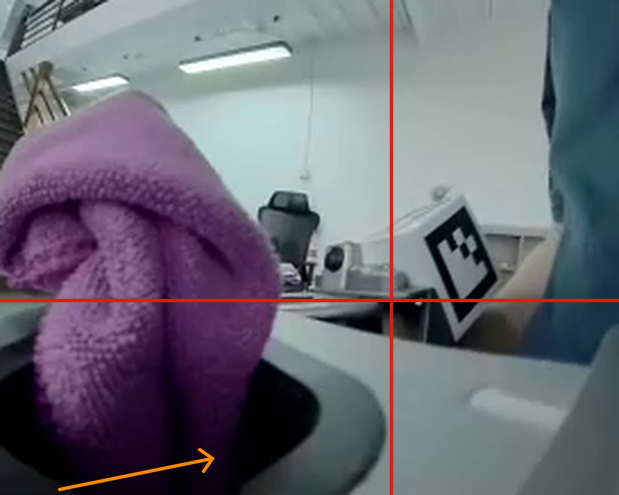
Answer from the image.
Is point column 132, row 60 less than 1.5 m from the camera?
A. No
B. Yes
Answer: A. No
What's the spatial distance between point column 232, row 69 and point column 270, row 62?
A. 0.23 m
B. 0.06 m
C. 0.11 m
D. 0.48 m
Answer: D. 0.48 m
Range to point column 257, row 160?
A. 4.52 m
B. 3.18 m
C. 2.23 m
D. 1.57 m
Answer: B. 3.18 m
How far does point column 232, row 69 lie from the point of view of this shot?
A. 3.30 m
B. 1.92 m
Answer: A. 3.30 m
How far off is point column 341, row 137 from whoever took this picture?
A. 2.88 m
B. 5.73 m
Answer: A. 2.88 m
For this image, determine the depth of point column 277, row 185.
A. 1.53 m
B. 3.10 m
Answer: B. 3.10 m
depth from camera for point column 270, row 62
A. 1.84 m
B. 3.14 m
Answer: B. 3.14 m
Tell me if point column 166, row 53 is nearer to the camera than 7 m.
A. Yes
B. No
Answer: A. Yes
